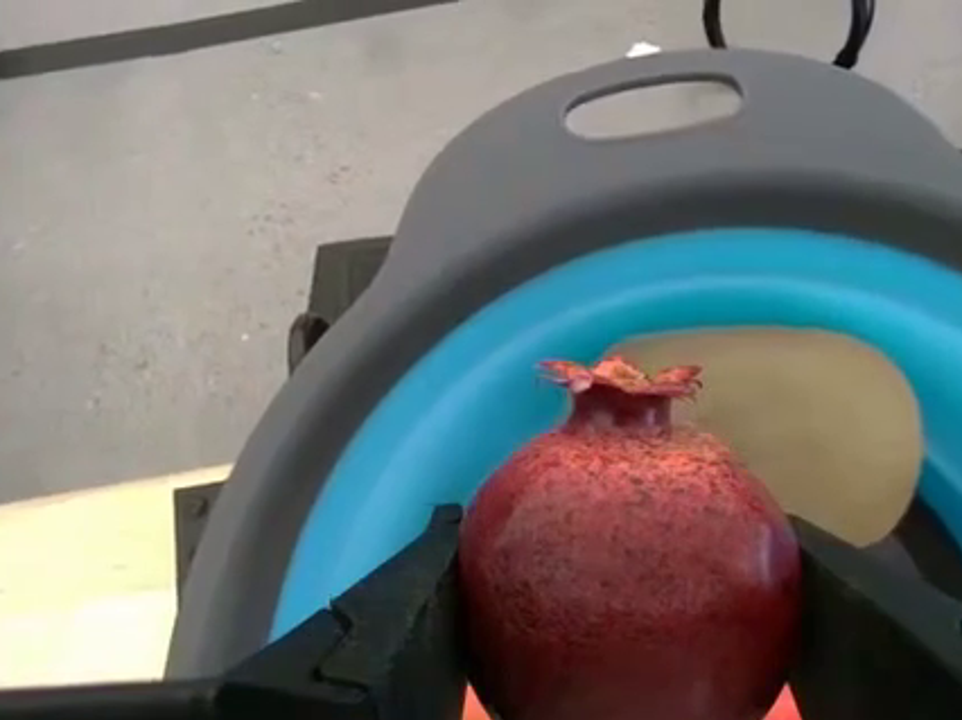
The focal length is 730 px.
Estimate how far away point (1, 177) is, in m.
1.372
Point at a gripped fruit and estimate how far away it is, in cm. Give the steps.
Pixel: (626, 549)
Edges: (459, 568), (798, 568)
Size in the image = 798 - 459 = 339 px
Actual size: about 4.1 cm
Distance = focal length * actual size / size in the image = 730 * 4.1 / 339 = 8.8 cm
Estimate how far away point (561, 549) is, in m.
0.087
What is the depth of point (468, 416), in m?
0.140
